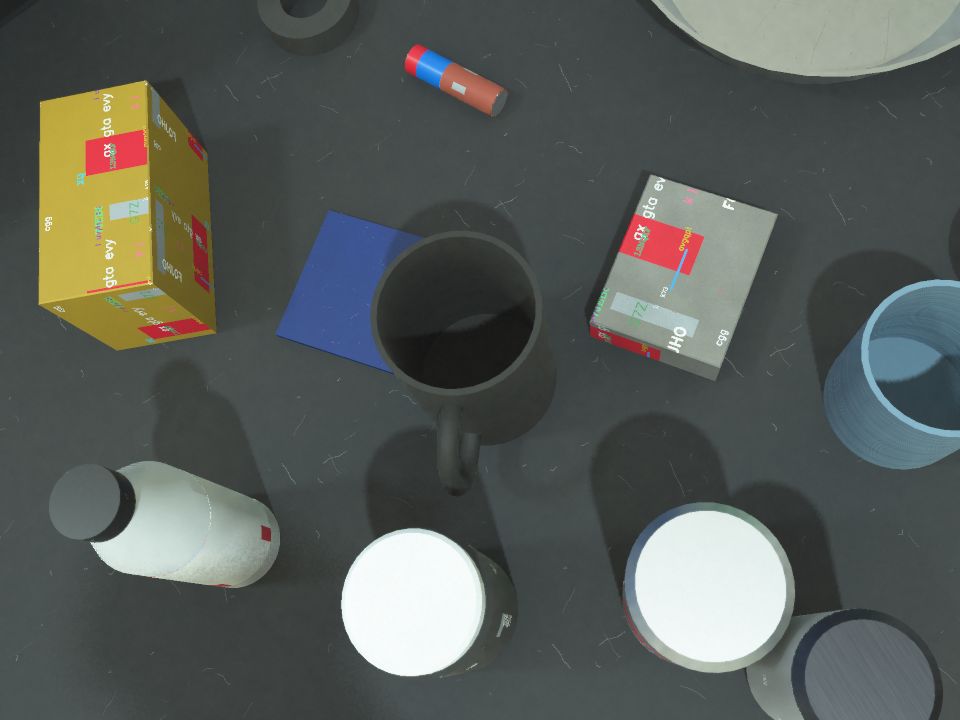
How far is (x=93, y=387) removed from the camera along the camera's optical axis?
568 millimetres

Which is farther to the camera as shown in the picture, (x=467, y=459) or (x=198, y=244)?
(x=198, y=244)

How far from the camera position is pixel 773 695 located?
40.0cm

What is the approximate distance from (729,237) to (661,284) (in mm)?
45

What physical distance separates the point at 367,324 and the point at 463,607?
221mm

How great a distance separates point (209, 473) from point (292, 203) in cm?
17.1

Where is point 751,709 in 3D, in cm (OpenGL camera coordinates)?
(13.4, -17.3, -47.1)

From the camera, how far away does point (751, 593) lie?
0.370 meters

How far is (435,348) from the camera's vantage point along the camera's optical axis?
0.542 m

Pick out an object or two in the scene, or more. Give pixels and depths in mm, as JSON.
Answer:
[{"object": "box", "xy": [682, 276], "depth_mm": 509}, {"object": "bottle", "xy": [166, 523], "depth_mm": 406}]

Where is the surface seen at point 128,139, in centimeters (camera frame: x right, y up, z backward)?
(-19.0, 11.9, -51.4)

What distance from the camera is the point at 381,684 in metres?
0.498

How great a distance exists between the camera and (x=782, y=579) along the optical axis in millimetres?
370

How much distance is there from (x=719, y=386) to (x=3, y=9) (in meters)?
0.526

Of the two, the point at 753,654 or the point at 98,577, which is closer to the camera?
the point at 753,654

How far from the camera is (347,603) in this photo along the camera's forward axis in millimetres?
381

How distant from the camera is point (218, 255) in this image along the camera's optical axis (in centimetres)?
58.2

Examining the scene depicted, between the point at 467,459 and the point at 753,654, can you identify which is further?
the point at 467,459
